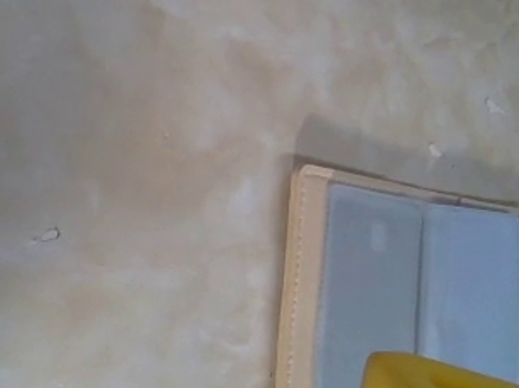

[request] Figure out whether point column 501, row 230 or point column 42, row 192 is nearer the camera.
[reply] point column 42, row 192
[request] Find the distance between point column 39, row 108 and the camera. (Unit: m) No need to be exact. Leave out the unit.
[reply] 0.17
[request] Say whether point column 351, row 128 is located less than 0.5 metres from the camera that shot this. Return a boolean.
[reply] True
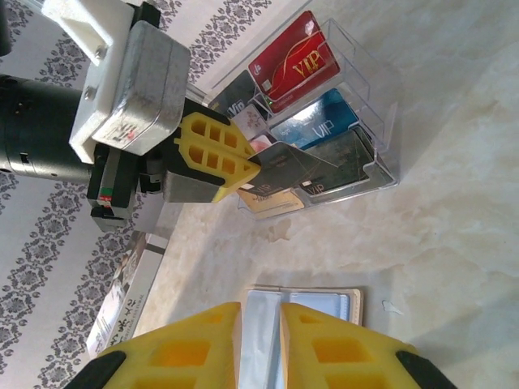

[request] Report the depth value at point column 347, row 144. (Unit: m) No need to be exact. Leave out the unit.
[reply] 0.26
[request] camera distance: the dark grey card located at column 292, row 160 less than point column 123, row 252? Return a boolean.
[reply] True
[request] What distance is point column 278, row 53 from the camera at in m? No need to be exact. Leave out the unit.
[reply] 0.29
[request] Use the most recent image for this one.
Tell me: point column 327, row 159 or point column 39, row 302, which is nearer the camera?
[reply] point column 327, row 159
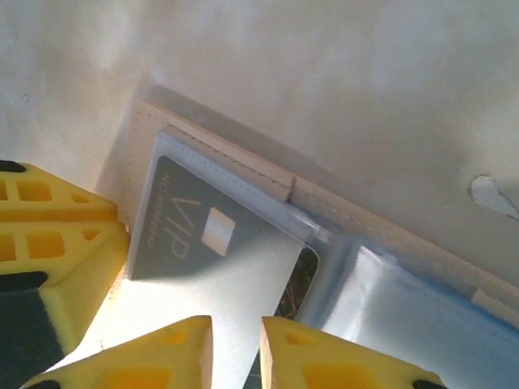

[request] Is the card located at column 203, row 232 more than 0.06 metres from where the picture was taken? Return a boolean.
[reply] True
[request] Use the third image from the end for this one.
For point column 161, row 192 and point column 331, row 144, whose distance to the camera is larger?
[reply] point column 331, row 144
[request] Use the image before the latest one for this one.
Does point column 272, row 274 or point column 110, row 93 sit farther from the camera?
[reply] point column 272, row 274
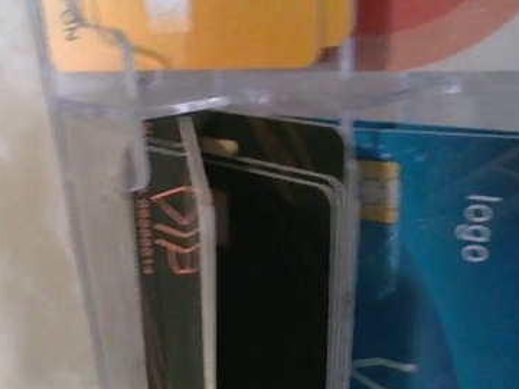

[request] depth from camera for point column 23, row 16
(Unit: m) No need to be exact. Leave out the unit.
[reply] 0.10
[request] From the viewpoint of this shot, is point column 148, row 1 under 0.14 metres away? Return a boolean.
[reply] True
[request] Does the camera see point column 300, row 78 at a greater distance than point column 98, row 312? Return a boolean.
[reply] False
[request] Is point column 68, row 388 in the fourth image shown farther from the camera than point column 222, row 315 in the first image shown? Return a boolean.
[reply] False
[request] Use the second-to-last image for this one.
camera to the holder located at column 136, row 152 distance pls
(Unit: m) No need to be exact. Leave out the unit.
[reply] 0.14
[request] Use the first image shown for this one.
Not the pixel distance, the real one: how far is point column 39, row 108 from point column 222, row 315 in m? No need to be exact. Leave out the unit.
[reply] 0.09
